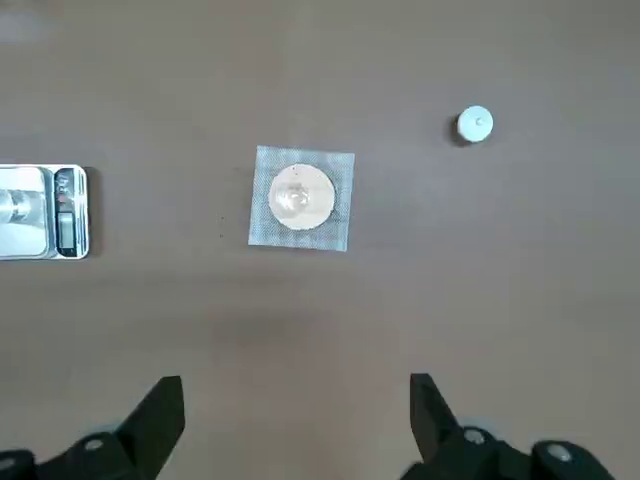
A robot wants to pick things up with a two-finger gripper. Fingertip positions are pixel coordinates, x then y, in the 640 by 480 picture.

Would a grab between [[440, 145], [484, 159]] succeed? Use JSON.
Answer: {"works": false, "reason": "slips"}

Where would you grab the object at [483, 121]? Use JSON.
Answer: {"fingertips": [[456, 108], [480, 147]]}

